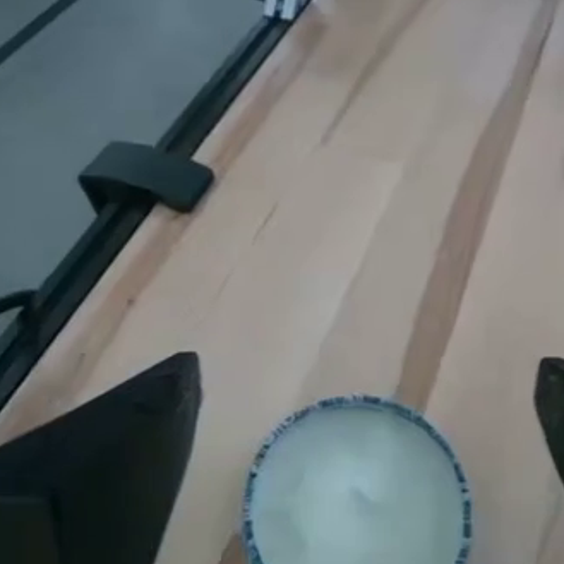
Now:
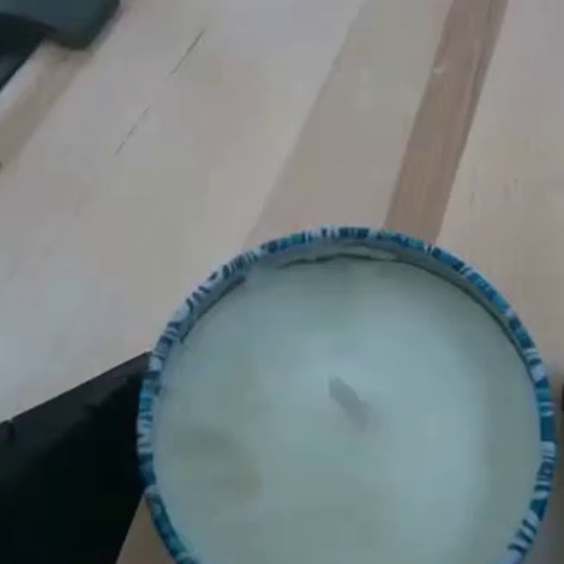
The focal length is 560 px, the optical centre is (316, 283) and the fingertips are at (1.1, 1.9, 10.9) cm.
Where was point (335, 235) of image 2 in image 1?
[360, 400]
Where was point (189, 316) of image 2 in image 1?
[274, 440]
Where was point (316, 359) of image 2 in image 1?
[344, 472]
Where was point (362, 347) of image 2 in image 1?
[371, 468]
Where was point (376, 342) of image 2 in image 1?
[380, 466]
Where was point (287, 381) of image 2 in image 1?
[326, 485]
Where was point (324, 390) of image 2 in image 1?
[349, 493]
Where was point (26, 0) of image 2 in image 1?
[145, 175]
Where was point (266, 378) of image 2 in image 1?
[314, 481]
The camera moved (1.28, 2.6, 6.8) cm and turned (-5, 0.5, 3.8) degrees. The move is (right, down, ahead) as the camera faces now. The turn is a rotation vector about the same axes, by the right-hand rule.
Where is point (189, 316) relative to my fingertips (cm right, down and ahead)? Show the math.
In image 1: (274, 440)
Lens distortion: small
Without the rotation = (274, 440) rotated by (5, -0.5, -3.8) degrees = (279, 391)
Parallax in x = 279 - 189 = 90 px
Pixels from centre = 279 - 316 = -37 px
Depth = (focal length * move right - pixels from centre * move ahead) / parallax = (560 * 1.28 - (-37) * 6.8) / 90 = (716.8 - (-251.6)) / 90 = 968.4 / 90 = 10.8 cm
Right of the camera = (x - centre x) * depth / focal length = (189 - 316) * 10.8 / 560 = -2.4 cm
Down from the camera = (y - centre y) * depth / focal length = (316 - 283) * 10.8 / 560 = 0.6 cm
Offset = (right, down, depth) - fingertips = (-2.4, 0.6, 10.8) - (1.1, 1.9, 10.9) = (-3.5, -1.3, -0.1) cm
Would the fingertips close on that exact spot? maybe
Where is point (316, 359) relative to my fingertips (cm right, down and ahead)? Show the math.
In image 1: (344, 472)
Lens distortion: small
Without the rotation = (344, 472) rotated by (5, -0.5, -3.8) degrees = (349, 417)
Parallax in y = 417 - 359 = 58 px
Pixels from centre = 417 - 283 = 134 px
Depth = (focal length * move down - pixels from centre * move ahead) / parallax = (560 * 2.6 - 134 * 6.8) / 58 = (1456 - 911.2) / 58 = 544.8 / 58 = 9.4 cm
Right of the camera = (x - centre x) * depth / focal length = (316 - 316) * 9.4 / 560 = 0.0 cm
Down from the camera = (y - centre y) * depth / focal length = (359 - 283) * 9.4 / 560 = 1.3 cm
Offset = (right, down, depth) - fingertips = (0.0, 1.3, 9.4) - (1.1, 1.9, 10.9) = (-1.1, -0.6, -1.5) cm
Would the fingertips close on that exact spot? maybe
